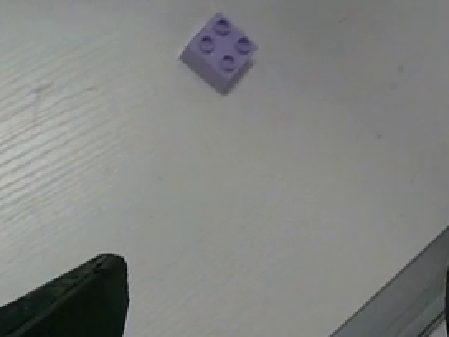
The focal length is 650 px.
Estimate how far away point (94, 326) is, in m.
0.13
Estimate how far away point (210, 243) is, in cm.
37.0
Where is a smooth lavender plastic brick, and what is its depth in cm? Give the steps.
Location: (217, 55)
Opposite edges: (197, 33), (243, 73)
Size in pixels = sqrt((243 - 197)**2 + (73 - 33)**2) = 61 px
True size ~ 3.5 cm
Distance from the camera = focal length * true size / size in pixels = 650 * 3.5 / 61 = 37.3 cm
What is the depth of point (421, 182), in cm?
44.2
